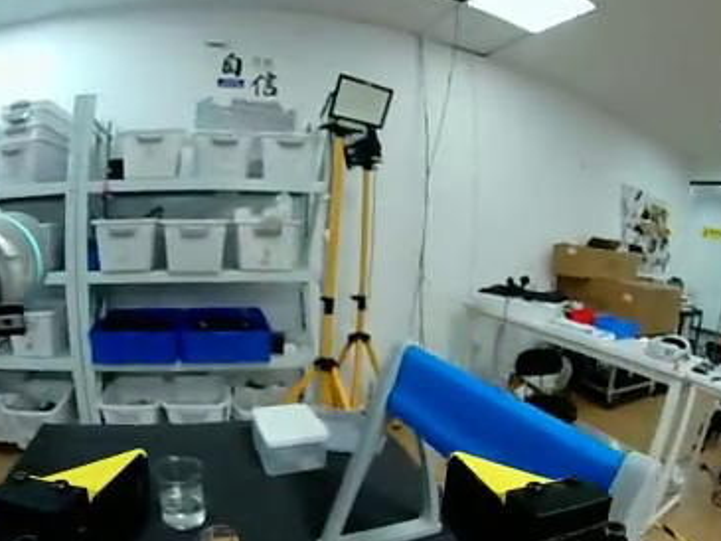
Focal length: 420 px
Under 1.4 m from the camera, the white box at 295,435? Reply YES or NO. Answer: YES
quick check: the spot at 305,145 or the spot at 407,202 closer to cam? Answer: the spot at 305,145
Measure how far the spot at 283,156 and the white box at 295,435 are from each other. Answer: roughly 1.51 m
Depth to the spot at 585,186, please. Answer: roughly 3.40 m
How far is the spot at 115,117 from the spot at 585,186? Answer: roughly 3.73 m
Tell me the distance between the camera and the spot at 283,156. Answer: roughly 1.87 m
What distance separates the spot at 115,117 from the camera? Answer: roughly 1.99 m
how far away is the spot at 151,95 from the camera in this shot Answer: roughly 2.06 m
